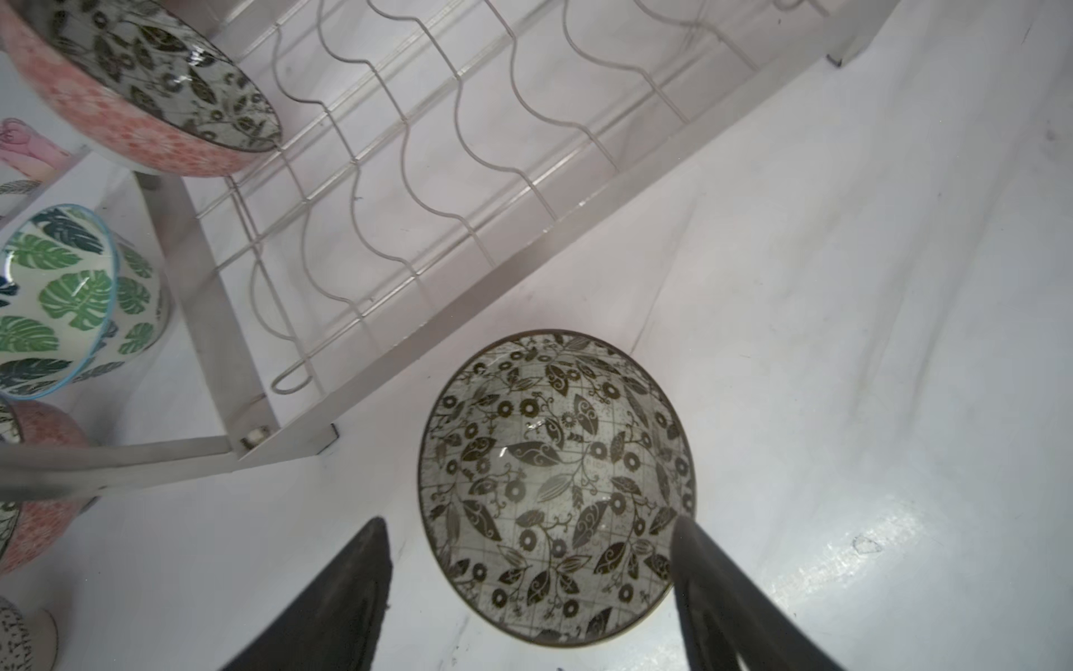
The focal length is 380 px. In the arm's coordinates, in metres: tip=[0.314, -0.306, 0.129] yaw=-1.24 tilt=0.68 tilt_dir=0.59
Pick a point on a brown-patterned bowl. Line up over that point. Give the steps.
Brown-patterned bowl: pixel (556, 483)
Going straight down, the gripper lands at: (572, 472)
Gap right in the picture ≈ -0.008 m
Gap up in the picture ≈ -0.005 m
Picture right, in the arm's axes = (cos(yaw), sin(yaw)) = (cos(-1.24), sin(-1.24)) = (0.325, -0.946)
Picture up, in the arm's axes = (-sin(yaw), cos(yaw)) = (0.946, 0.325)
Move = gap right × picture right + gap up × picture up = -0.008 × (0.325, -0.946) + (-0.005) × (0.946, 0.325) = (-0.007, 0.006) m
Goal = tip + move = (0.314, -0.306) + (-0.007, 0.006) = (0.307, -0.300) m
Length of the move = √((-0.007)² + 0.006²) = 0.009 m
Lined up to begin with (within 0.02 m)? 0.009 < 0.02, so yes
